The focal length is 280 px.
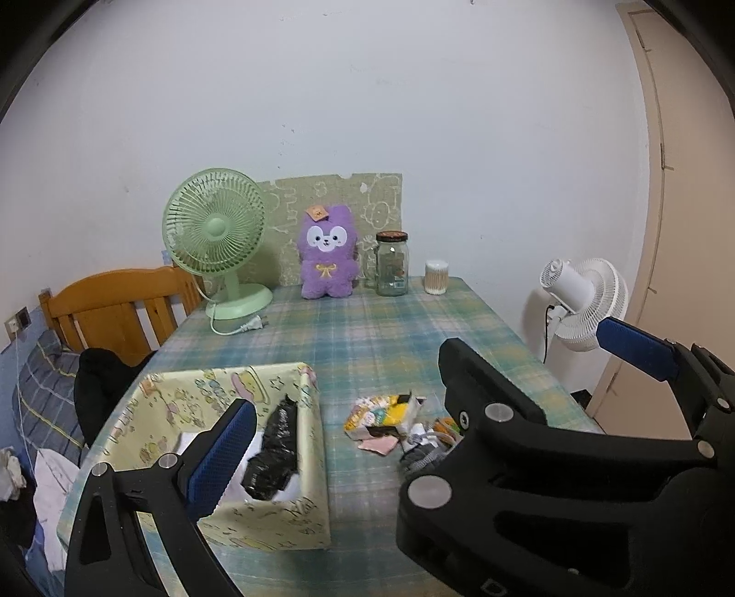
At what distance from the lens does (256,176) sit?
1.948 feet

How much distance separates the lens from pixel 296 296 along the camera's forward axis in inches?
26.15

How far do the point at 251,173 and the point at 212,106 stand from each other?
0.238 meters

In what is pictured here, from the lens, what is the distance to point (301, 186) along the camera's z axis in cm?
62.3

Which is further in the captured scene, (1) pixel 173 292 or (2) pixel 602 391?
(2) pixel 602 391

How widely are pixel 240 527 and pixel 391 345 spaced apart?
0.368 m

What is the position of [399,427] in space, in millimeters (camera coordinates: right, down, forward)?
(28, 106, 267)

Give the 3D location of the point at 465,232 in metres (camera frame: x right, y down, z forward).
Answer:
(0.258, -0.242, 0.718)

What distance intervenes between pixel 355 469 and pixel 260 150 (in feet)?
2.274

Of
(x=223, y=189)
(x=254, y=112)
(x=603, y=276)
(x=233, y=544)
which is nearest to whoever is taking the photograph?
(x=233, y=544)

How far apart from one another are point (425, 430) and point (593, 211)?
973 mm

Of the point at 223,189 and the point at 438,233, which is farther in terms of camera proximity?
the point at 438,233

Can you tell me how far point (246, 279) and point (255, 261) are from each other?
60 millimetres

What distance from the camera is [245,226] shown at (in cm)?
48.8

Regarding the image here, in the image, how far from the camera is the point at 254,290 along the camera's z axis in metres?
0.658

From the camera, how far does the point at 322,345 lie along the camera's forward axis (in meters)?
0.477

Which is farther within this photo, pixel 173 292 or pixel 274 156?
pixel 173 292

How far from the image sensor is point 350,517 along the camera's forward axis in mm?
215

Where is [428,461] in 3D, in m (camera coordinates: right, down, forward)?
(0.050, 0.122, 0.221)

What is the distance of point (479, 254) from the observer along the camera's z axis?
2.463ft

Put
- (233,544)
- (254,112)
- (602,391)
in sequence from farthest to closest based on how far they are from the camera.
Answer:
(602,391), (254,112), (233,544)

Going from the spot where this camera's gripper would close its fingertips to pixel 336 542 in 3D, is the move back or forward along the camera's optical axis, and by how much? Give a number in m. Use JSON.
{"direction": "forward", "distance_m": 0.061}

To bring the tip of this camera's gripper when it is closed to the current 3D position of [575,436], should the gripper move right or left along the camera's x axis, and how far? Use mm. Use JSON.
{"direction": "right", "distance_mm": 46}

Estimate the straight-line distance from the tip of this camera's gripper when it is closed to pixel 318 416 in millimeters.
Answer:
161

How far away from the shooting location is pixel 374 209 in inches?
26.45

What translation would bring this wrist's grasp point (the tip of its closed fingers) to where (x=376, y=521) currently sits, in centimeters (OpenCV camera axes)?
(0.6, 14.8, 8.1)

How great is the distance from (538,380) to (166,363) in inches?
25.03
